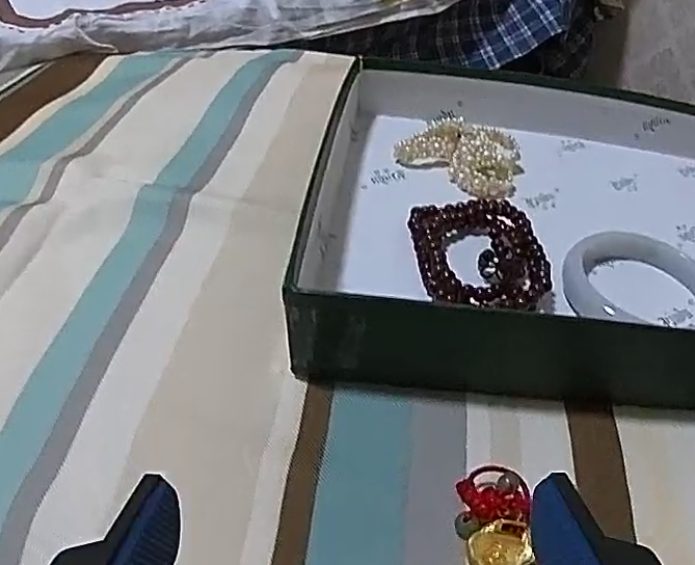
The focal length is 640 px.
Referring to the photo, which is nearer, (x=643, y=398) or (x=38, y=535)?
(x=38, y=535)

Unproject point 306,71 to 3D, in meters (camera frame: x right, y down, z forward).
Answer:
(-0.027, -0.141, 0.411)

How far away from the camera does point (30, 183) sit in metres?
0.288

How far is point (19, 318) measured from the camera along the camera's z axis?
0.705 feet

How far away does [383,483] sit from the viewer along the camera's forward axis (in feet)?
0.555

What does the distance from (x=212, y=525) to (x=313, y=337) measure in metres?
0.061

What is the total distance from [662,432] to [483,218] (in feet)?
0.374

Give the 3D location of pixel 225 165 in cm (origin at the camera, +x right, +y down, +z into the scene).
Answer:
(-5.9, -5.7, 30.4)

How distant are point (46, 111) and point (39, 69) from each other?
120 mm

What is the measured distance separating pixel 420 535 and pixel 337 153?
17.0cm

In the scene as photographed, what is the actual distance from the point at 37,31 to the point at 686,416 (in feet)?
1.842

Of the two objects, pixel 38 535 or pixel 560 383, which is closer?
pixel 38 535

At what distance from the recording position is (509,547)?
14.5 centimetres

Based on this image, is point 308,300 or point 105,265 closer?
point 308,300

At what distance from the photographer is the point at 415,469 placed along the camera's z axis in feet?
0.567

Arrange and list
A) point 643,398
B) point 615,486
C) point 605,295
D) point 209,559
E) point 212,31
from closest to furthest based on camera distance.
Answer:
point 209,559 → point 615,486 → point 643,398 → point 605,295 → point 212,31

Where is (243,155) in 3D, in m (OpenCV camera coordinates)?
(-0.052, -0.064, 0.313)

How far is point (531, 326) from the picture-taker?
0.173 meters

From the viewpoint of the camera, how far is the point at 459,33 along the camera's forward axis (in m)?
0.817

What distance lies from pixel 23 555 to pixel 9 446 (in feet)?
0.129

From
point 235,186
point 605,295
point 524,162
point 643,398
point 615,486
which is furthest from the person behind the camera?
point 524,162

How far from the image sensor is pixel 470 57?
0.834 metres

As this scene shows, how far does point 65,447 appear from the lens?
0.172 m
